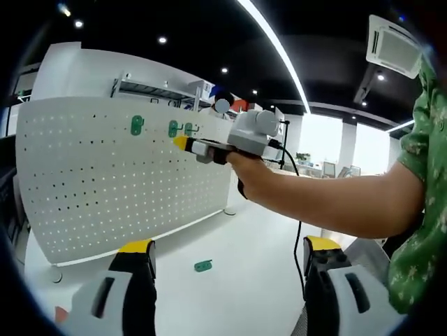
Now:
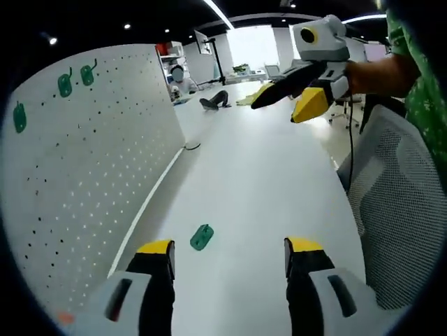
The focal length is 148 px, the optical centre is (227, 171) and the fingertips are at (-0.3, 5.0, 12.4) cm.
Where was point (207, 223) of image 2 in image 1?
[211, 260]
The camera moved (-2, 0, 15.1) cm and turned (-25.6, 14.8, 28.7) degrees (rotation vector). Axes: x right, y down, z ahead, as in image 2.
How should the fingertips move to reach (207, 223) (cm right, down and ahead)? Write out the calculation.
Match in image 1: (211, 260)
Lens distortion: too large to triangulate
Depth by eye ≈ 24.2 cm
Right of the camera ≈ -3.4 cm
Down from the camera ≈ 8.9 cm
From the fingertips = (right, down, depth) - fingertips = (-3.4, 8.9, 24.2) - (-0.3, 5.0, 12.4) = (-3.1, 3.9, 11.8) cm
Is that point where the fingertips would close? no
